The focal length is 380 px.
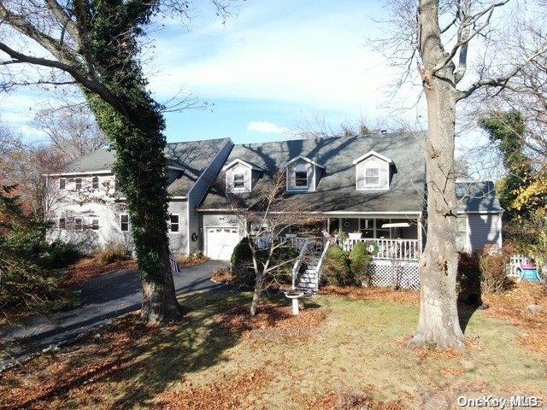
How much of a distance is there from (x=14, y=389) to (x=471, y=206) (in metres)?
21.5

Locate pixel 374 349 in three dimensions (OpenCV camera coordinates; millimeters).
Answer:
(2300, 3290, 8625)

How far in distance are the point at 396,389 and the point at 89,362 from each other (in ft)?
22.7

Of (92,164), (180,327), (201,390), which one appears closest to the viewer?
(201,390)

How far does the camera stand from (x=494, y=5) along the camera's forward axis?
7770 millimetres

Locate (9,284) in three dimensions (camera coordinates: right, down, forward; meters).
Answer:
(-4.59, 1.38, 6.62)

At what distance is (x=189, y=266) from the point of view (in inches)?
810

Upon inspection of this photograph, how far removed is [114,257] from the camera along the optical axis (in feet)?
73.4

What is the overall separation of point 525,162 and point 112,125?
639 inches

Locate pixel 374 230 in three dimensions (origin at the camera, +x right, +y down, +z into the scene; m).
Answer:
(5.21, 1.30, 19.55)

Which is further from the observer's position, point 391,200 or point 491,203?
point 491,203

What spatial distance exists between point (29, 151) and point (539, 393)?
3031cm

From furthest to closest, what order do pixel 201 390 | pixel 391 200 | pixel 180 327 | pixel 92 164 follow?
pixel 92 164, pixel 391 200, pixel 180 327, pixel 201 390

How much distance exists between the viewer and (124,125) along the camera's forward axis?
11219 millimetres

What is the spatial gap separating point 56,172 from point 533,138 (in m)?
28.2

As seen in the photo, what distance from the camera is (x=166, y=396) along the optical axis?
7.12 m

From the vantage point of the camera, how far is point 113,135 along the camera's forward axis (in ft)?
36.6

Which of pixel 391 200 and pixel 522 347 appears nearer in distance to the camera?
pixel 522 347

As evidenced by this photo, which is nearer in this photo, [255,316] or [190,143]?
[255,316]

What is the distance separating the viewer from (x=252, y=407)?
6570mm

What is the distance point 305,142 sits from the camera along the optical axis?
24.0 m

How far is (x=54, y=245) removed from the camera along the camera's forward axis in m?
22.4

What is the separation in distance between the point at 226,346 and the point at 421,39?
8.74 m
